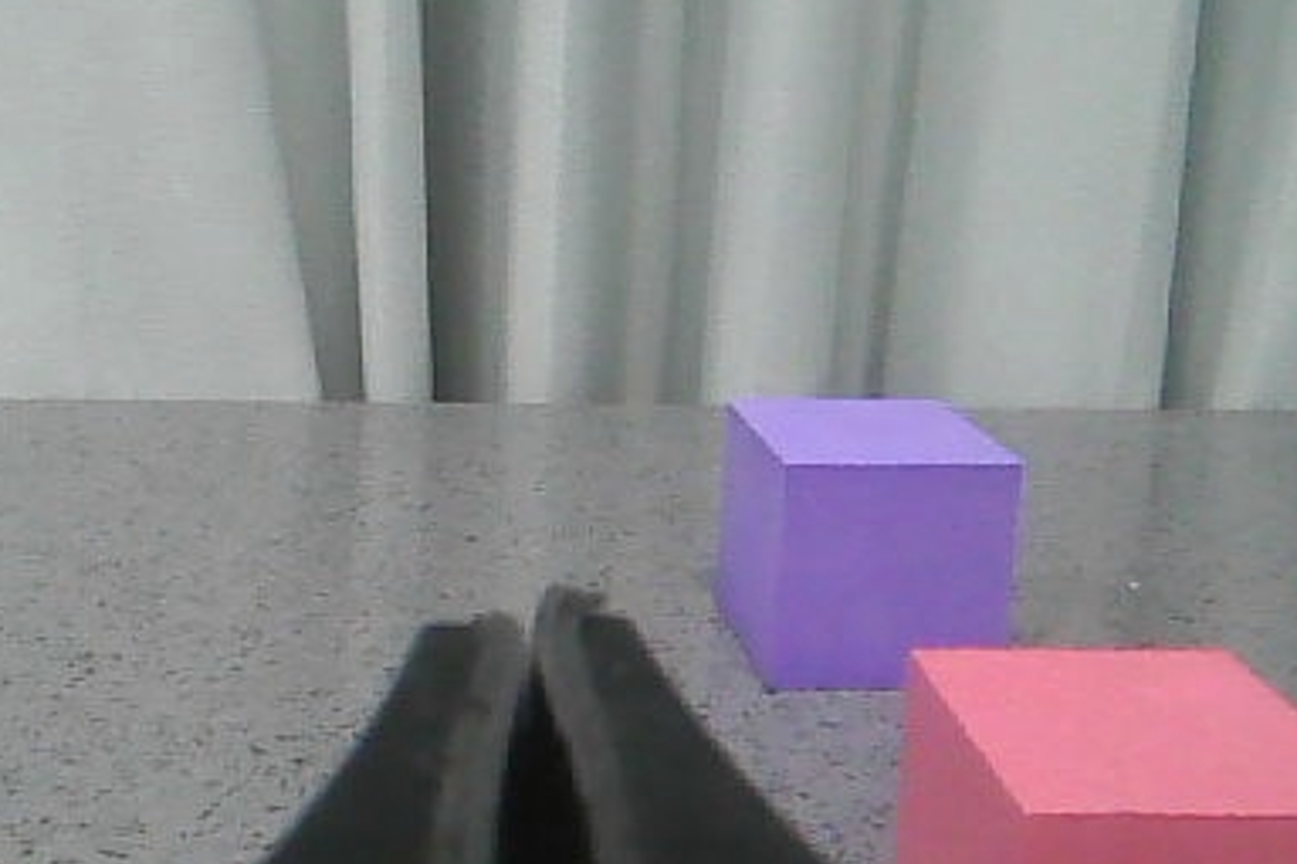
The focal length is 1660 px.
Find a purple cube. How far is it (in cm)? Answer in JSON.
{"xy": [868, 509], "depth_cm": 40.9}
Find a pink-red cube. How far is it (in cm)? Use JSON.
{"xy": [1139, 841], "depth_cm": 24.5}
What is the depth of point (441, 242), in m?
0.685
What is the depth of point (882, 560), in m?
0.413
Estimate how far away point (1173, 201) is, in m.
0.684
